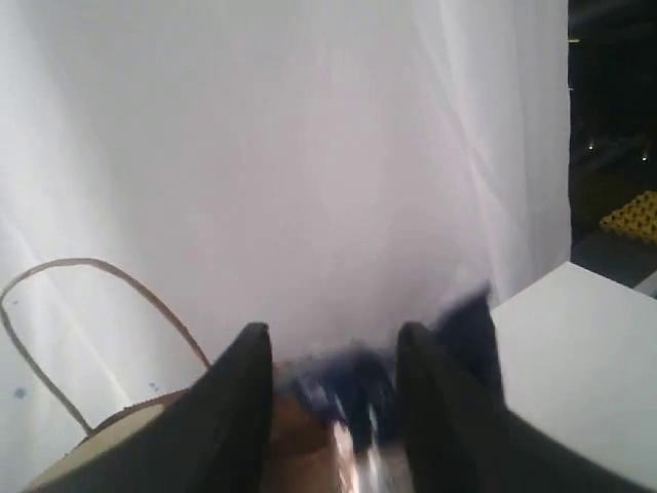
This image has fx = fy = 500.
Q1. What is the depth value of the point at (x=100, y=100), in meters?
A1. 0.398

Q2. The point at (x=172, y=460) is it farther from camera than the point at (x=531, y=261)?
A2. nope

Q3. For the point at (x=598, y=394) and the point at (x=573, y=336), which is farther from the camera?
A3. point at (x=573, y=336)

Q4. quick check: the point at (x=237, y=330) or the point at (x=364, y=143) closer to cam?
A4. point at (x=237, y=330)

